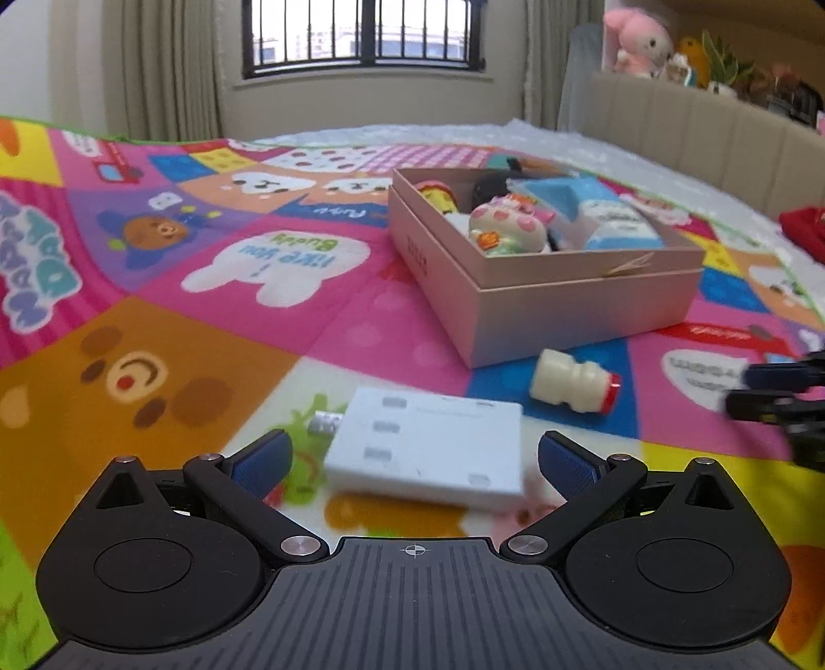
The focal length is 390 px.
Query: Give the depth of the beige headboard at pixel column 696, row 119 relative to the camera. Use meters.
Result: 0.852 meters
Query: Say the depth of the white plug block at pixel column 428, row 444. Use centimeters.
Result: 14.8 centimeters
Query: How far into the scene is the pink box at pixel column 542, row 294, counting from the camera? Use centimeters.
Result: 19.1 centimeters
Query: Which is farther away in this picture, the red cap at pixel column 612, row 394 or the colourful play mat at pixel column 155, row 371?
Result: The colourful play mat
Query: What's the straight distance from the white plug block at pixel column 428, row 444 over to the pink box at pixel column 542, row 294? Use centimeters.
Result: 9.8 centimeters
